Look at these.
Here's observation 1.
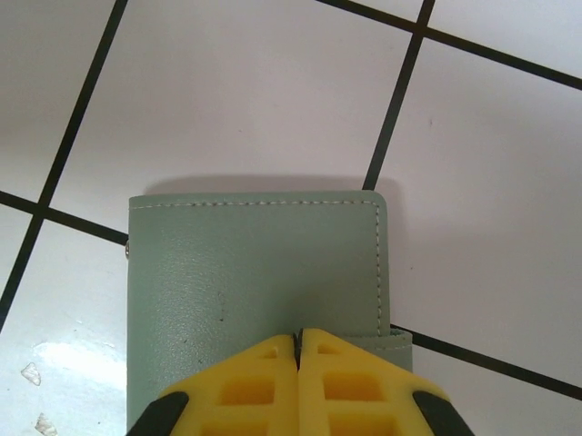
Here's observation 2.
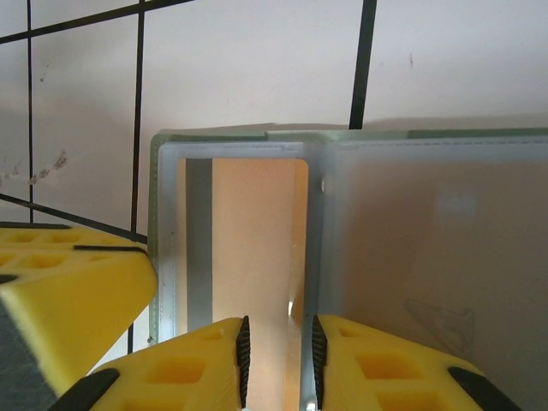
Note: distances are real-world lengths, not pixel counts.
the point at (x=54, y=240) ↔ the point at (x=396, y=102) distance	11.8 cm.
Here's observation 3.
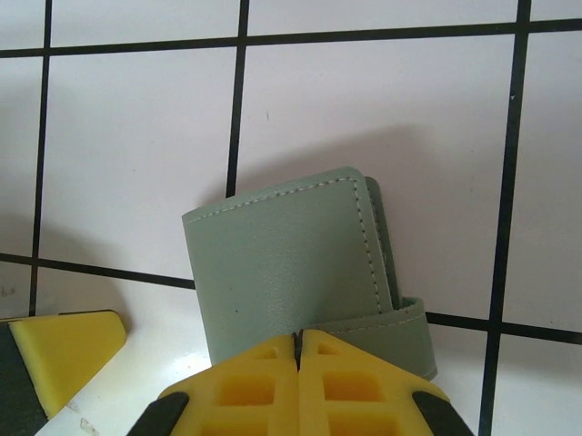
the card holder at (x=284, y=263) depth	10.4 cm.
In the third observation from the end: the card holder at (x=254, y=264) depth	10.1 cm.
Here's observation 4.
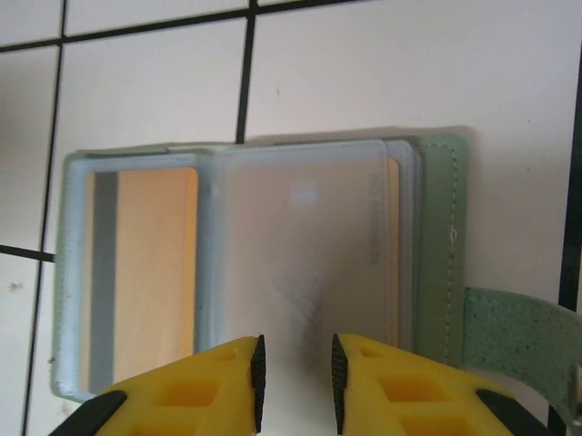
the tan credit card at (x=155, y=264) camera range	12.8 cm.
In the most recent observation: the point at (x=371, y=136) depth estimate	11.0 cm.
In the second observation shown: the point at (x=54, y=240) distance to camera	11.5 cm.
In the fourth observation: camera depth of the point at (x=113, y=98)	15.1 cm.
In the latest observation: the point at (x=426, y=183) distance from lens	10.1 cm.
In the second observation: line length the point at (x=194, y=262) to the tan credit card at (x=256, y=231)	3.1 cm.
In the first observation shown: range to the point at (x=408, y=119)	12.1 cm.
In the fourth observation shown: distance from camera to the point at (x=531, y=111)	9.5 cm.
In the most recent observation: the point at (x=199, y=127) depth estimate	13.4 cm.
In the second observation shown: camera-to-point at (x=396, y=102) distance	9.2 cm.
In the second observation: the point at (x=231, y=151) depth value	11.3 cm.
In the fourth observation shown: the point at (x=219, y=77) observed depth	13.1 cm.
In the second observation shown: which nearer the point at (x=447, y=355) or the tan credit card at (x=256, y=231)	The point at (x=447, y=355).
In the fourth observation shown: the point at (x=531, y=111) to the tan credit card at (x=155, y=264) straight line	12.5 cm.
